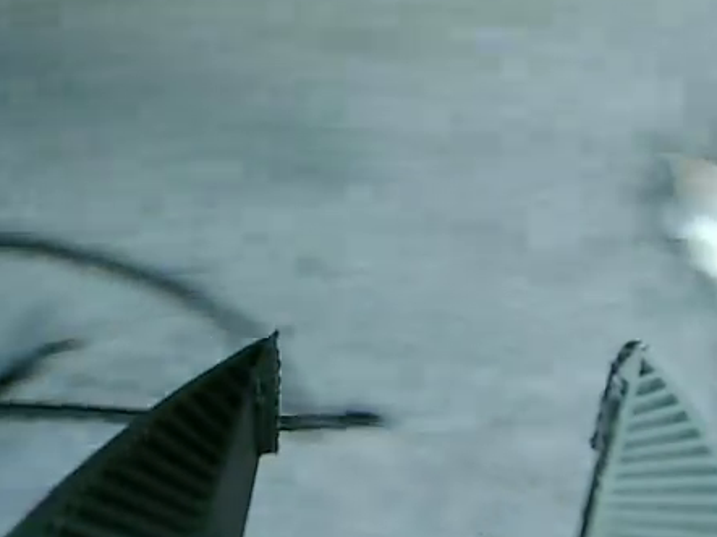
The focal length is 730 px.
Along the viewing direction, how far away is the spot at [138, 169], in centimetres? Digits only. 18.7
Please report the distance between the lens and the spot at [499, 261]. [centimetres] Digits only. 19.6
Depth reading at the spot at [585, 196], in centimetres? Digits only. 19.0
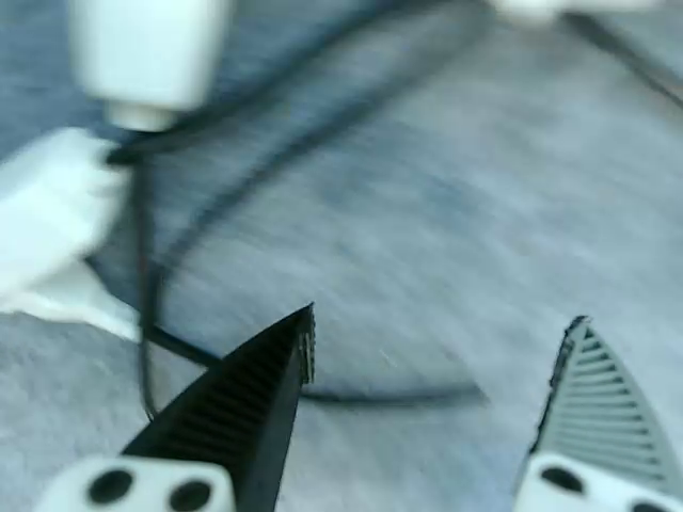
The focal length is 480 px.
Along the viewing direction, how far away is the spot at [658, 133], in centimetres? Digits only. 13.8
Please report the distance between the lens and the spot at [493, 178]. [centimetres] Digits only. 14.4
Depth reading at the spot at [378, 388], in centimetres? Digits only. 18.5
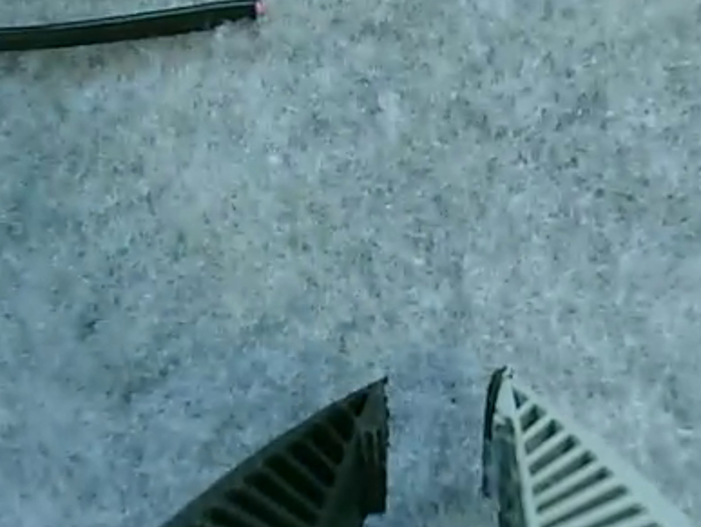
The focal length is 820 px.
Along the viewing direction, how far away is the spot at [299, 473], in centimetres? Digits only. 11.2
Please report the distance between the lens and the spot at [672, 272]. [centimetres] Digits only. 16.0
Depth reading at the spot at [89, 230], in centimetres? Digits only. 19.9
